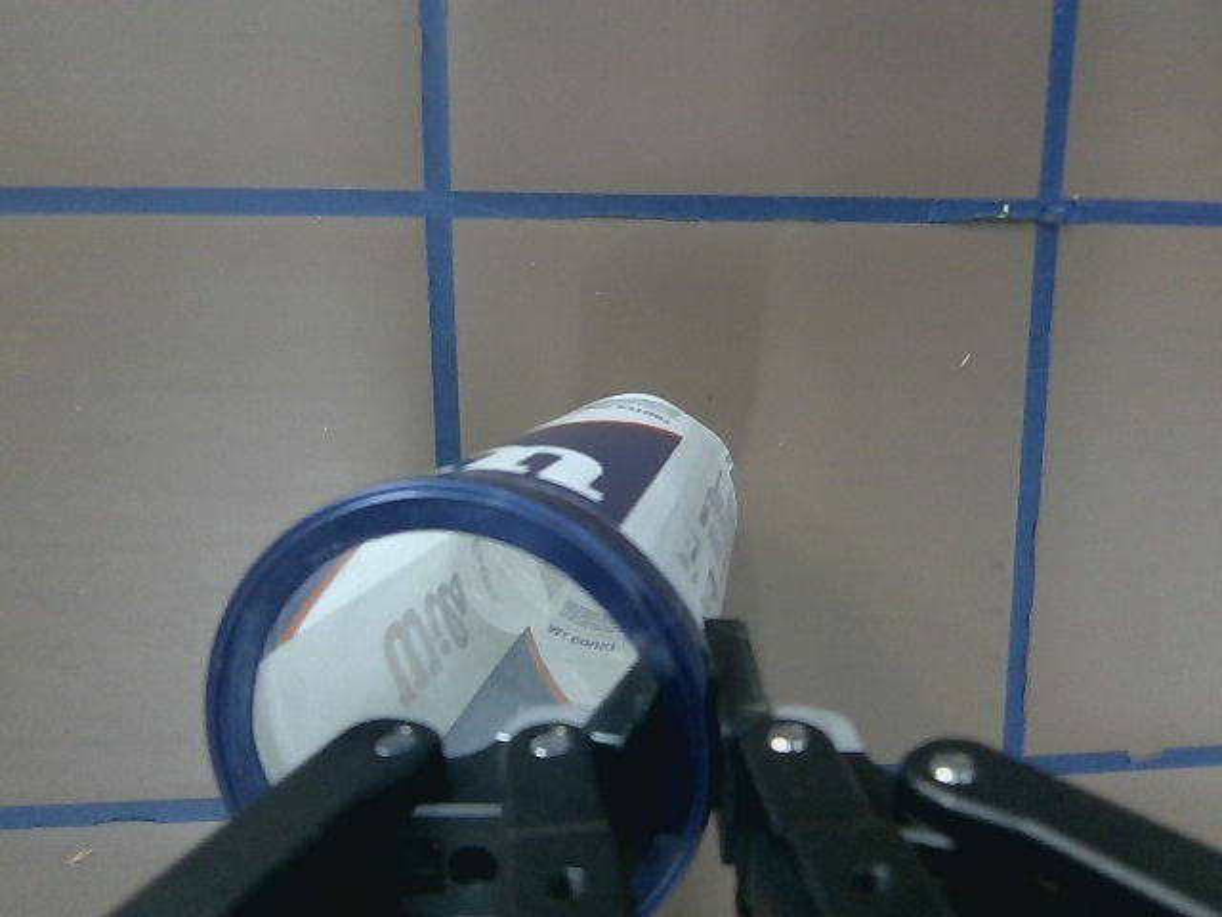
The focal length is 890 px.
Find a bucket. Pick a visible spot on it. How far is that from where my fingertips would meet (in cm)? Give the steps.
Where the fingertips would meet: at (690, 672), depth ≈ 15.9 cm
Bucket: at (478, 600), depth ≈ 19.5 cm
Forward = object depth - fingertip depth = 19.5 - 15.9 = 3.6 cm
Right of the fingertips ≈ -4.4 cm
Down from the fingertips ≈ -0.7 cm
Total distance = sqrt(forward^2 + right^2 + down^2) = sqrt(3.6^2 + (-4.4)^2 + (-0.7)^2) = 5.7 cm
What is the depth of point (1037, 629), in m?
0.38
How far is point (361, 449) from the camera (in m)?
0.35
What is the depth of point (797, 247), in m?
0.35
